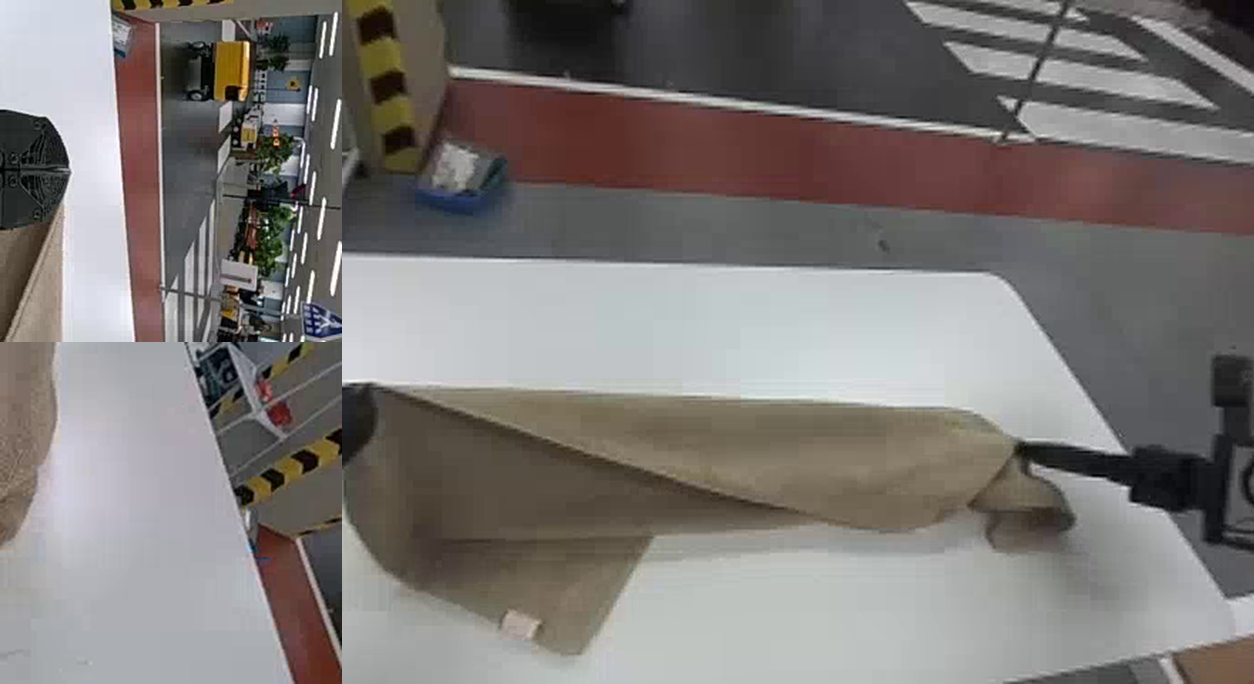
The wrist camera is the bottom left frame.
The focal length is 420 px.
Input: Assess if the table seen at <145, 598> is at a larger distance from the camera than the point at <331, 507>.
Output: No
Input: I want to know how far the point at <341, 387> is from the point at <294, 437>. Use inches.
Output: 12.5
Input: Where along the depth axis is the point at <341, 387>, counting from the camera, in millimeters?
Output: 2212
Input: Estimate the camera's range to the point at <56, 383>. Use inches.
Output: 15.1
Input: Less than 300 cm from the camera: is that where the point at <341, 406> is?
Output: Yes
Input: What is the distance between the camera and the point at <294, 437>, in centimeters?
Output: 226.2
